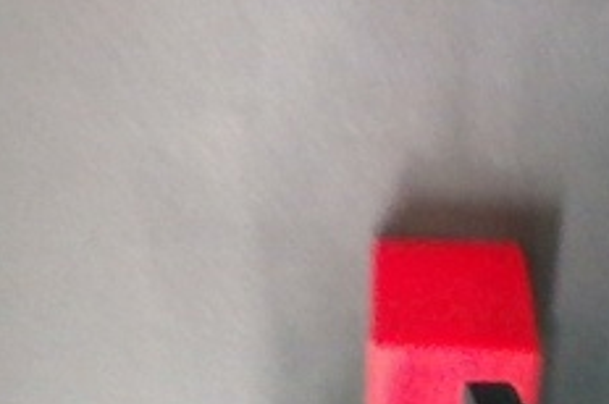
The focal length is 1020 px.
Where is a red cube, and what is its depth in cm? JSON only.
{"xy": [450, 300], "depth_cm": 21.7}
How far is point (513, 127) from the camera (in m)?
0.218
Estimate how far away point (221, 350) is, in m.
0.266
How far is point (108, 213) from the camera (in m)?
0.251
